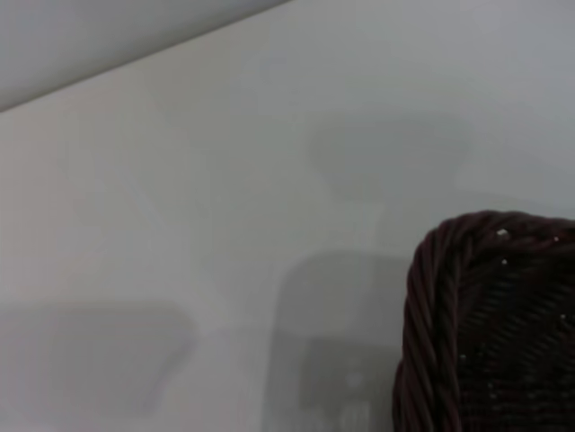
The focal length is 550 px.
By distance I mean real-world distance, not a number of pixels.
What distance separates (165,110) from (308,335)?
0.158 metres

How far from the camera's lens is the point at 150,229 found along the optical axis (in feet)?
0.953

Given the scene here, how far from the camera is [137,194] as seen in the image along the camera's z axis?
0.299 metres

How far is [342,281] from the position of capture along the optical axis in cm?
29.5

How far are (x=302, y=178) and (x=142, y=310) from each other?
0.118m

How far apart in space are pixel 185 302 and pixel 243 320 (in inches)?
1.21

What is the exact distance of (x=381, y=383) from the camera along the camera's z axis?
0.890ft

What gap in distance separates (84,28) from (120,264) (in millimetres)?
141

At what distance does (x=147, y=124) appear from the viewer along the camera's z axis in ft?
1.059

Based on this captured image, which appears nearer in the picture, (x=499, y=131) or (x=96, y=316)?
(x=96, y=316)

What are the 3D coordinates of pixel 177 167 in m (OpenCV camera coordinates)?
(-0.059, -0.029, 0.312)

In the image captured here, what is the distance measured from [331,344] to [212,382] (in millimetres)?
62

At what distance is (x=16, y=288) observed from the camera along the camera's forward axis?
0.265m

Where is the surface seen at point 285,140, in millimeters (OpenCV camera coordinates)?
(2, -47, 334)

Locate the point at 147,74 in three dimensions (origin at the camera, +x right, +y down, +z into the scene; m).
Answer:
(-0.083, -0.089, 0.341)

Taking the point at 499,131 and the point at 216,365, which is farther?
the point at 499,131

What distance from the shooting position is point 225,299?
0.916ft

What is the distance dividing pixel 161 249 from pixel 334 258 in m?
0.093

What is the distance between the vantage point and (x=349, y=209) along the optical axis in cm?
31.7

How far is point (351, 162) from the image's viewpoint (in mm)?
334
